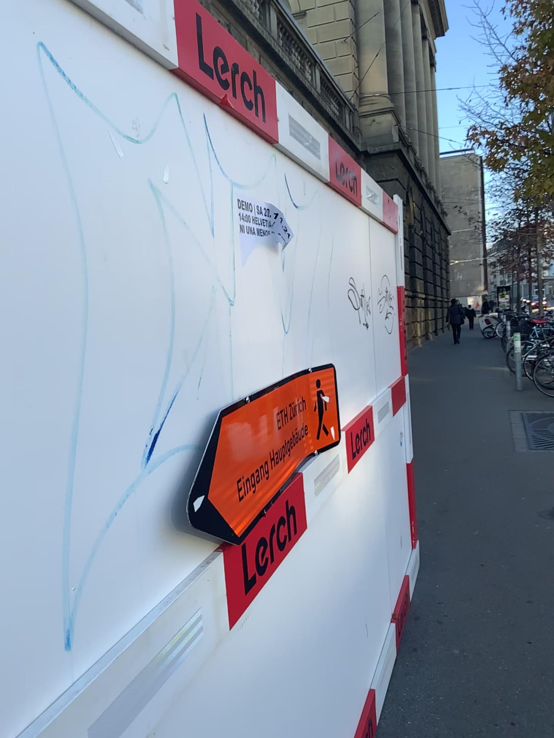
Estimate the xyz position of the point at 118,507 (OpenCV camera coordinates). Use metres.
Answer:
(-0.21, 0.20, 0.83)

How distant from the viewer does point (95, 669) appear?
29.8 inches

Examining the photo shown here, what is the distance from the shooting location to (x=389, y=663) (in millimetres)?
2580

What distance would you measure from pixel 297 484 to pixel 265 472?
0.23 m

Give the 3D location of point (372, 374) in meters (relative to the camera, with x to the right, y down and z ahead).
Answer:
(0.40, 0.06, 2.56)

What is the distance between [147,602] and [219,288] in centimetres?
57

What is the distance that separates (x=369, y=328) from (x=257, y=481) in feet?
4.59

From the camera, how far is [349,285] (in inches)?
86.0

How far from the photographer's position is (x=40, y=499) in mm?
686

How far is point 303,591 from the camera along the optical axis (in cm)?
155

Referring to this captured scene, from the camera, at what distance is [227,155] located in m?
1.23

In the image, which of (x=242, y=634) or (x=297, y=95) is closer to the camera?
(x=242, y=634)

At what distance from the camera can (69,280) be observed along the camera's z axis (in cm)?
75

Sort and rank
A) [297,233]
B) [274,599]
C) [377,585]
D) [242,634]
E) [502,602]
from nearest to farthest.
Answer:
[242,634], [274,599], [297,233], [377,585], [502,602]

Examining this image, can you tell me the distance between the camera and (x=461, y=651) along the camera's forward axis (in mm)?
2680

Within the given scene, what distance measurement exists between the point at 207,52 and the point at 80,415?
735mm

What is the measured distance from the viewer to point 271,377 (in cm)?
144

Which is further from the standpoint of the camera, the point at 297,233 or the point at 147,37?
the point at 297,233

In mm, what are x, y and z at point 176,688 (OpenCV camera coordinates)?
(-148, 487, 913)

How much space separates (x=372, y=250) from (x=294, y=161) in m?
1.05

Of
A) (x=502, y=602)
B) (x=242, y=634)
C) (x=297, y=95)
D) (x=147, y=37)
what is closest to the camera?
(x=147, y=37)

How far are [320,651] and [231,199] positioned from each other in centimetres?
122

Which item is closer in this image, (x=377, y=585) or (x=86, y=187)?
(x=86, y=187)
